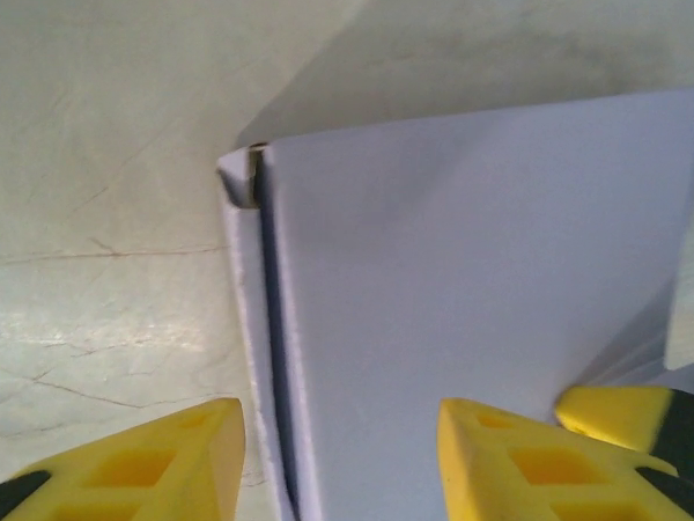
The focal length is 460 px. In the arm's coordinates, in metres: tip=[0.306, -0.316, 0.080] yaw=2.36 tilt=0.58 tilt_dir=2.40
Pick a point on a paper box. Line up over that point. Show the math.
Paper box: pixel (484, 255)
Going straight down, the gripper lands at: (230, 297)
Gap right in the picture ≈ 0.079 m
Gap up in the picture ≈ 0.004 m
Picture right, in the arm's axes = (cos(yaw), sin(yaw)) = (cos(2.36), sin(2.36)) = (-0.710, 0.704)
Picture up, in the arm's axes = (-sin(yaw), cos(yaw)) = (-0.704, -0.710)
Move = gap right · picture right + gap up · picture up = 0.079 · (-0.710, 0.704) + 0.004 · (-0.704, -0.710) = (-0.059, 0.053) m
Goal = tip + move = (0.306, -0.316) + (-0.059, 0.053) = (0.247, -0.263) m
Length of the move = √((-0.059)² + 0.053²) = 0.079 m
Already lined up (within 0.02 m)? 0.079 ≥ 0.02, so no
